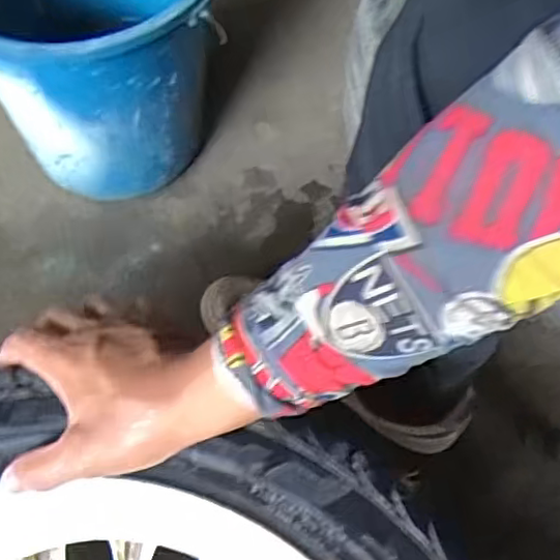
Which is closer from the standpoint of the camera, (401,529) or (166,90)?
(401,529)

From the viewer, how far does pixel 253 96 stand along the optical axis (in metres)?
0.936

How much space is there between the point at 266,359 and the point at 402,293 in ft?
0.237

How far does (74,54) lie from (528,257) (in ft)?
1.597

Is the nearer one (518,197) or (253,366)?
(518,197)

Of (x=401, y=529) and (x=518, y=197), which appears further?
(x=401, y=529)

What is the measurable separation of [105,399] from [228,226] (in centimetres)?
48.3

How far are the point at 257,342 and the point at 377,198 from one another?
86 millimetres

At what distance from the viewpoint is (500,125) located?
23.5cm

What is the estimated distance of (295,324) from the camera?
0.291 metres

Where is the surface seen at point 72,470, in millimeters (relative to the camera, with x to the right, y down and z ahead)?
(-112, 103, 345)

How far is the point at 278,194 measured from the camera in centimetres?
83.9

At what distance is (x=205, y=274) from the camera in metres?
0.779

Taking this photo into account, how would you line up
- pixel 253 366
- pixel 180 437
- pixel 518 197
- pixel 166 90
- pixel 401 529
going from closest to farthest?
1. pixel 518 197
2. pixel 253 366
3. pixel 180 437
4. pixel 401 529
5. pixel 166 90

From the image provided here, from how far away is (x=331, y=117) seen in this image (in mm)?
895

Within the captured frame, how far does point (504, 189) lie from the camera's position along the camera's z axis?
0.239 meters

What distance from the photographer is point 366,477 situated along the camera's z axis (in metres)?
0.388

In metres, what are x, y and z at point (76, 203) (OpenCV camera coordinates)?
(-0.258, -0.096, 0.815)

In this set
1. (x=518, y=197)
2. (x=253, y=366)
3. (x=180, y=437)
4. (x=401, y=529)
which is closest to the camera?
(x=518, y=197)

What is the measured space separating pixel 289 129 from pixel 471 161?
674 mm

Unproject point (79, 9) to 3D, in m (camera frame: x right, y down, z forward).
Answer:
(-0.275, -0.366, 0.888)

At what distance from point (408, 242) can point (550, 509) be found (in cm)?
51.8

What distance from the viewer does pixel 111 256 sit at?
0.780 m
